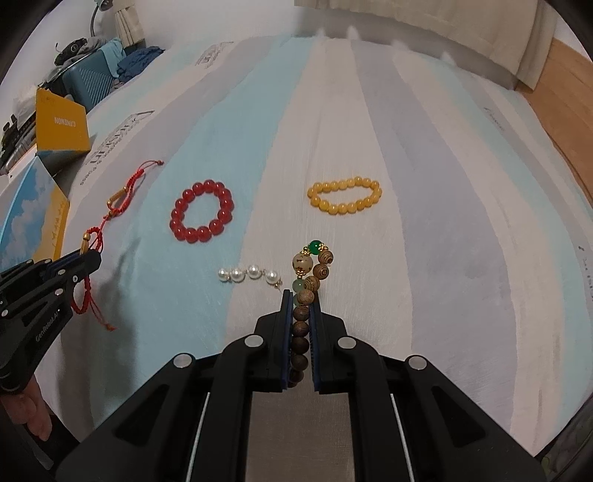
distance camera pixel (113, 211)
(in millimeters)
209 mm
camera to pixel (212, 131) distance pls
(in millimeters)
308 mm
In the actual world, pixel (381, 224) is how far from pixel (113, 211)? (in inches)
12.3 in
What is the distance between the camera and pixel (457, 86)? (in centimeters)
53.7 cm
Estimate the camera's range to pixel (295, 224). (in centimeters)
21.2 cm
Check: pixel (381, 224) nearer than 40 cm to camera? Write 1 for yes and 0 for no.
1
